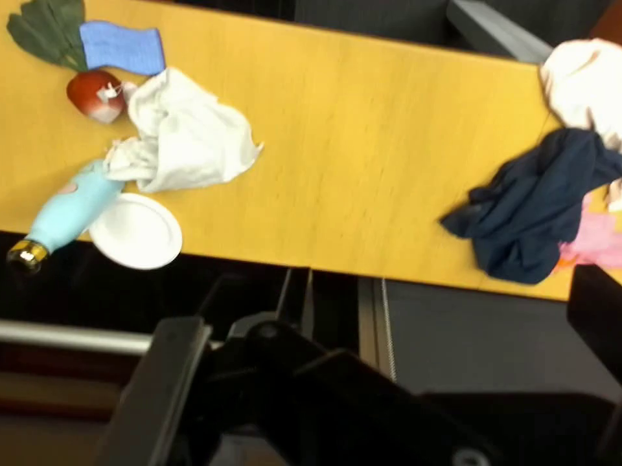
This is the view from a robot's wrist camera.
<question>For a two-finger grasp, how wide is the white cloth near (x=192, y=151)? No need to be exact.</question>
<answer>About 195 millimeters</answer>
